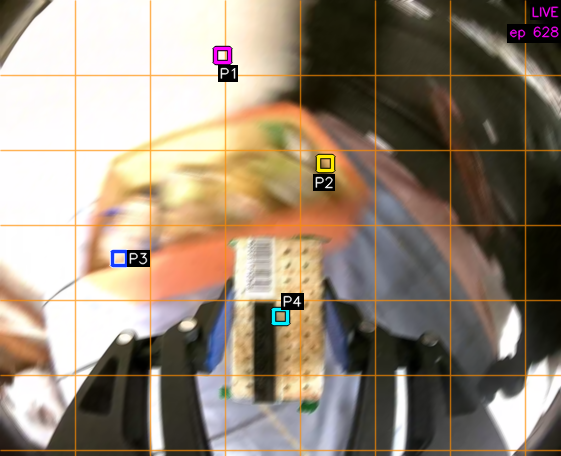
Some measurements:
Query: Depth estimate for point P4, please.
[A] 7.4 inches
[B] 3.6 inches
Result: [B] 3.6 inches
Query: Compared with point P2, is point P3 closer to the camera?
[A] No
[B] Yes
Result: [B] Yes
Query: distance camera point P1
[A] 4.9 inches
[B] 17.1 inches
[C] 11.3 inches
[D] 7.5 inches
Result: [C] 11.3 inches
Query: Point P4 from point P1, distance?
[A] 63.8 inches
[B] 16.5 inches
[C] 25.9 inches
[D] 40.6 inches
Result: [B] 16.5 inches
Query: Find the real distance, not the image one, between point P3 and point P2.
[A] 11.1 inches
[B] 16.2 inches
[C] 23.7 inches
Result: [A] 11.1 inches
